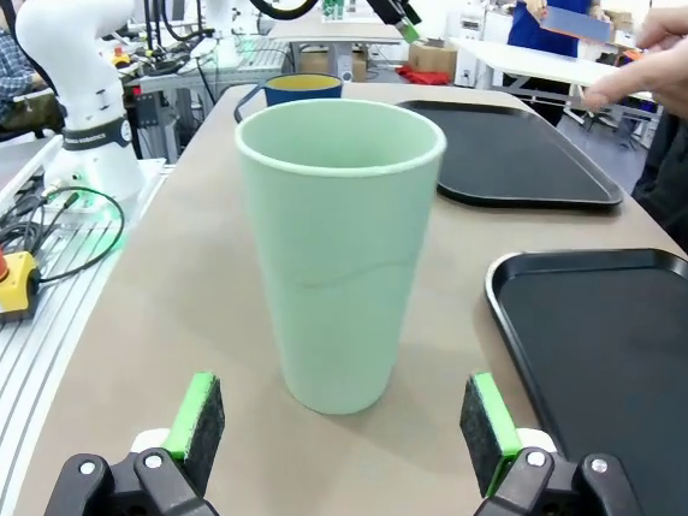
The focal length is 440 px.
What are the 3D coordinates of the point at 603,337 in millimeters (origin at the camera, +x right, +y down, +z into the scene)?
(200, 61, 290)

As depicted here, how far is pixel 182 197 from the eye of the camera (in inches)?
17.86

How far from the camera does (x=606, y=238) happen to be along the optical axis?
0.406 metres

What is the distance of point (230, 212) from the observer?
1.408 feet

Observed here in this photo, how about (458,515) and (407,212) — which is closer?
(407,212)

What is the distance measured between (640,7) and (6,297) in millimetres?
4935

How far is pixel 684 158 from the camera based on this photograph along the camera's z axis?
1.503 feet

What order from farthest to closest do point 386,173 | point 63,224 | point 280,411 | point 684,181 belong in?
point 63,224
point 684,181
point 280,411
point 386,173

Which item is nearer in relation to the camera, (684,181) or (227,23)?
(684,181)

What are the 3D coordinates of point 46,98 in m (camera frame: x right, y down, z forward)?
(-1.566, -0.844, 1.793)

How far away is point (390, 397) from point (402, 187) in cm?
15.4

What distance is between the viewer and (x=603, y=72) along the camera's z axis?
53.82 inches

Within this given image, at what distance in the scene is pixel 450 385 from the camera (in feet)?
0.868

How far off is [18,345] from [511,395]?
21.86 inches

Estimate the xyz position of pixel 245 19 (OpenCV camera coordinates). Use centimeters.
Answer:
(-57.5, -140.2, 224.7)

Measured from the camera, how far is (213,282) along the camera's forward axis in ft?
1.123

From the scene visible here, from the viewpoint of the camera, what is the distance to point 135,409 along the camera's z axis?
24.1cm

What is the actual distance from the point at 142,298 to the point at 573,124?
4.188m

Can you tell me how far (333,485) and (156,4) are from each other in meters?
2.422

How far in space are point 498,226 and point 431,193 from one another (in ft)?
0.894

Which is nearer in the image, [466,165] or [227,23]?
[466,165]

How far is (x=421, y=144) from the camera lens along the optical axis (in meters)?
0.192

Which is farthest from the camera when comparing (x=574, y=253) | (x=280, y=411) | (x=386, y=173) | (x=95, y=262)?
(x=95, y=262)
